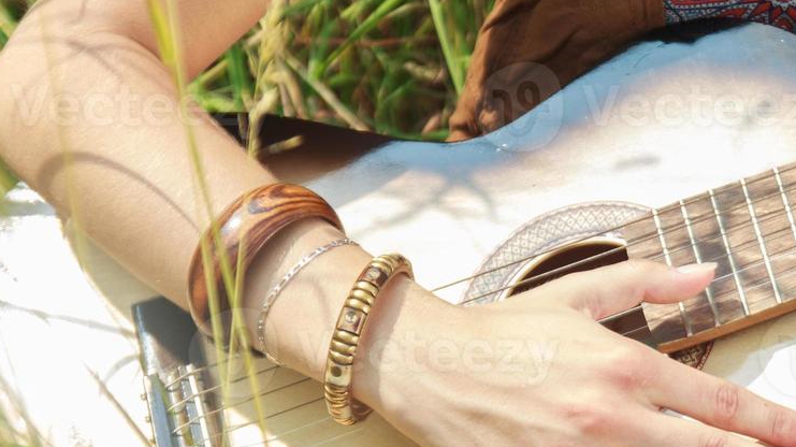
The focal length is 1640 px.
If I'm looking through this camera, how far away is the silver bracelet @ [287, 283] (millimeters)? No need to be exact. 678 millimetres.
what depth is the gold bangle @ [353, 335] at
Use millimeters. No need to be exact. 667 millimetres.
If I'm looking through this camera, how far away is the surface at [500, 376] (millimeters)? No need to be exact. 671 millimetres.
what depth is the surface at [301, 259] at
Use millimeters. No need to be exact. 681 millimetres.
